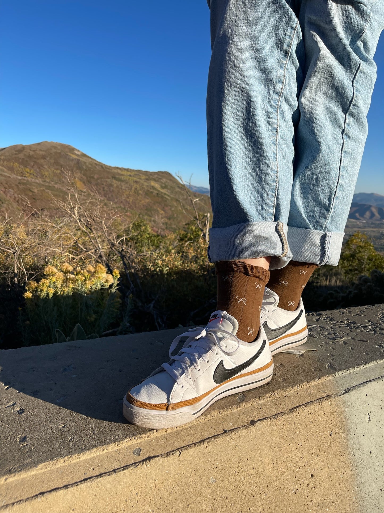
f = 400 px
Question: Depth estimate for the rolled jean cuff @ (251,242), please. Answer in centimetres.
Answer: 57.2

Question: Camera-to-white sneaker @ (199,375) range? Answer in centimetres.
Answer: 55.6

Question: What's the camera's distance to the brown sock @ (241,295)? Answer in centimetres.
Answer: 61.2

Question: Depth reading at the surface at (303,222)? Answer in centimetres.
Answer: 63.8

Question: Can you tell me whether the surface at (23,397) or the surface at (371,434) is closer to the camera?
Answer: surface at (23,397)

